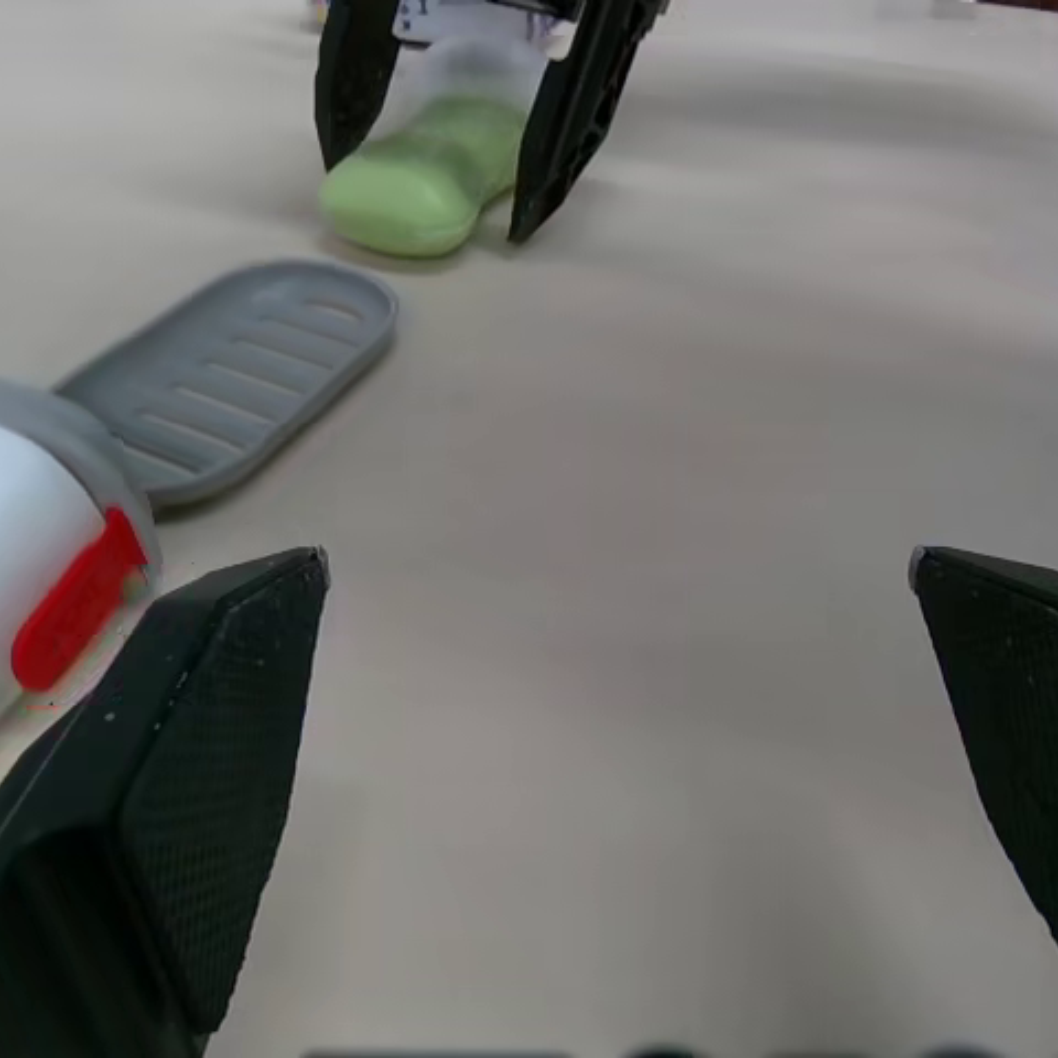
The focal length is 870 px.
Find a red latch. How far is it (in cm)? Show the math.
Pixel: (84, 600)
Opposite edges: (21, 682), (133, 532)
Apparent span = sqrt((133 - 21)^2 + (682 - 532)^2) = 187 px
True span ≈ 3.0 cm
Distance from the camera = focal length * true span / apparent span = 870 * 3.0 / 187 = 14.0 cm
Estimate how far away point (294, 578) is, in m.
0.09
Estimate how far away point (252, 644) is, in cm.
7.7
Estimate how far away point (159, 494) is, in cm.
17.6
